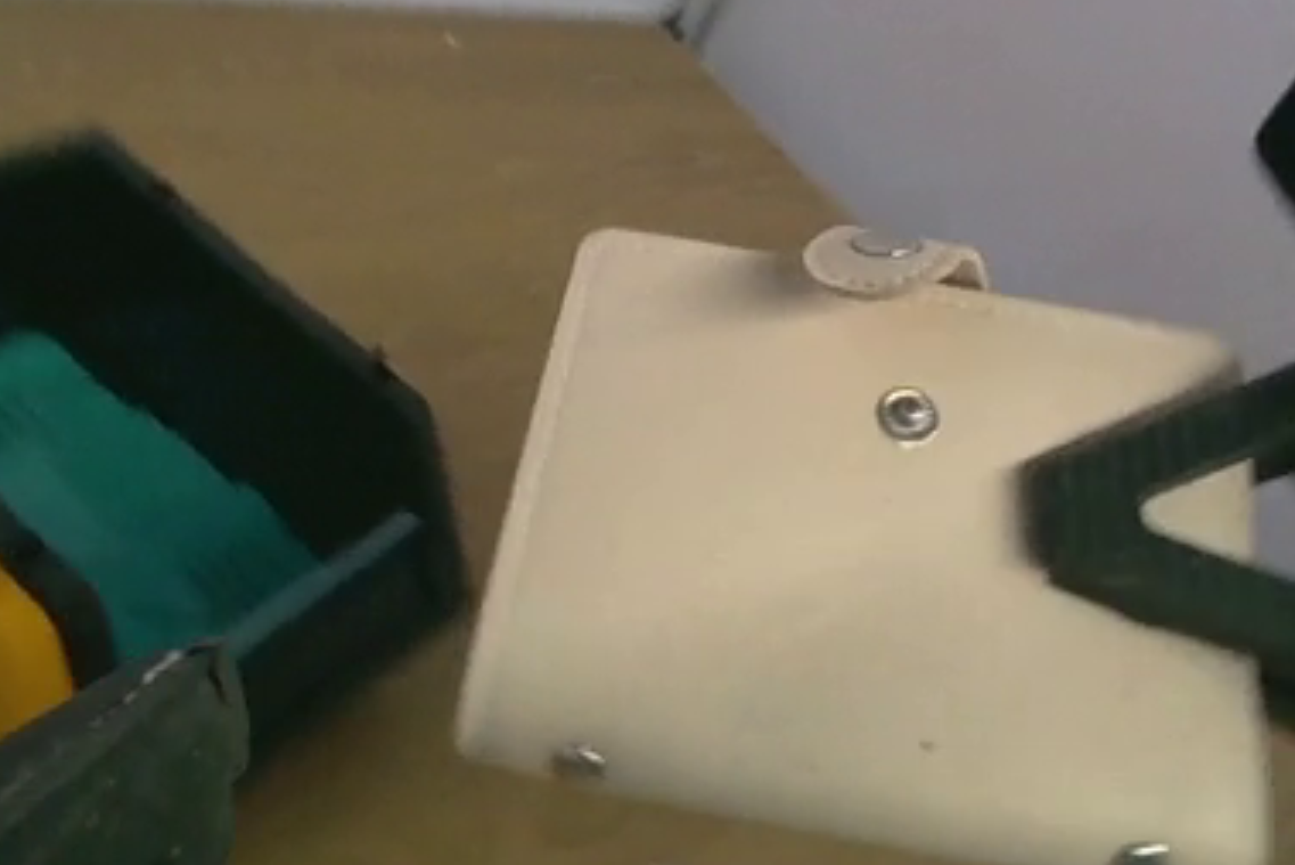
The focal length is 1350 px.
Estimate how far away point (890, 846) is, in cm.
17.1
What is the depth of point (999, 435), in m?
0.193
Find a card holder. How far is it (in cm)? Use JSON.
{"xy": [770, 606], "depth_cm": 17.8}
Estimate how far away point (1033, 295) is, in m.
0.753
